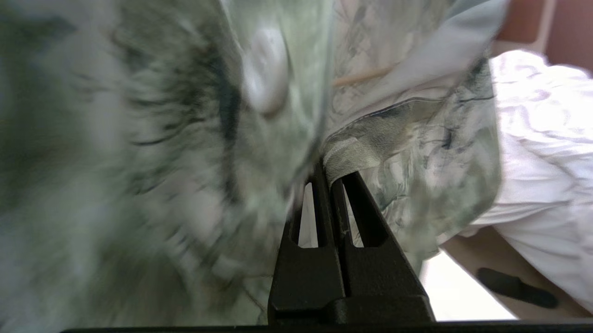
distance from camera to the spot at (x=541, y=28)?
190.5 centimetres

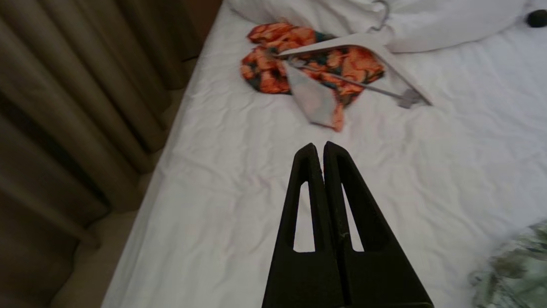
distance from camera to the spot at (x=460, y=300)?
46.7 centimetres

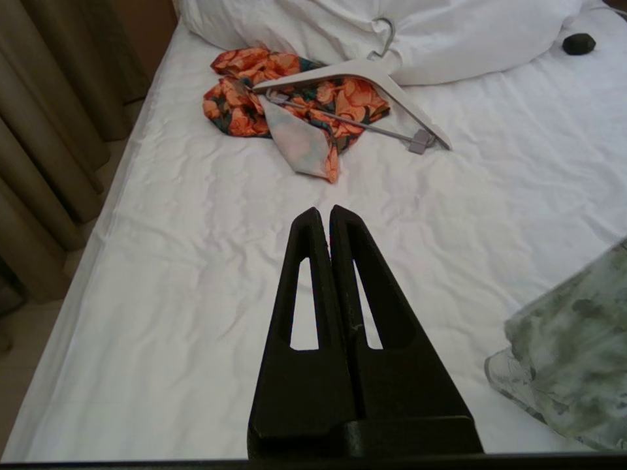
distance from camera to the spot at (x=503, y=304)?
58.8 centimetres

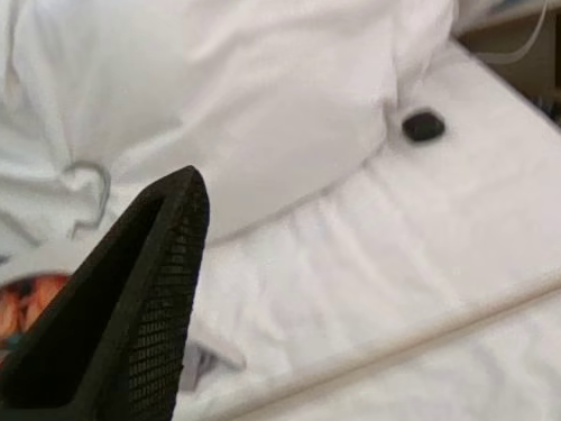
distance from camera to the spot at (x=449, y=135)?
103.2 centimetres

